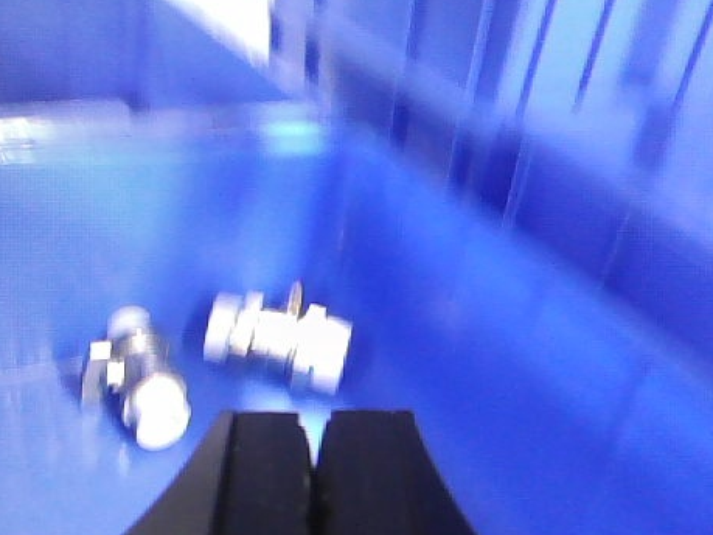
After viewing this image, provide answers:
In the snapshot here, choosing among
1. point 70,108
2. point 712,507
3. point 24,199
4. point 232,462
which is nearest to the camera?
point 232,462

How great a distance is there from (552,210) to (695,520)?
0.259 m

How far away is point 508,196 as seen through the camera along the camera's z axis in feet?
1.982

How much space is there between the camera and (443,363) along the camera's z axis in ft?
1.622

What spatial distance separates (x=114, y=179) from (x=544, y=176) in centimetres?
30.0

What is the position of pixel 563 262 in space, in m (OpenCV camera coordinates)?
(0.146, -0.004, 0.555)

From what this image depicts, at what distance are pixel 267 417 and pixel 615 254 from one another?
0.444m

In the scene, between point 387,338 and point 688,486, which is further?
point 387,338

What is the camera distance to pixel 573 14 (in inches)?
24.61

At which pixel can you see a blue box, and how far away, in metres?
(519, 370), 0.435 metres

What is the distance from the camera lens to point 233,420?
10.9cm

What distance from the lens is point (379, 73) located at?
0.721m

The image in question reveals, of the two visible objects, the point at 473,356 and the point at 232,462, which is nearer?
the point at 232,462

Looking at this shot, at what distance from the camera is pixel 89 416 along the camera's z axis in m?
0.466

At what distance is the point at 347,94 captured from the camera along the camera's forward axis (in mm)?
794

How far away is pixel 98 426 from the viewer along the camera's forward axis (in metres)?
0.461

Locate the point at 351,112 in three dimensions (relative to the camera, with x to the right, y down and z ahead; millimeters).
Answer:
(-5, -161, 792)

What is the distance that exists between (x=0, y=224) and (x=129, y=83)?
0.481 m
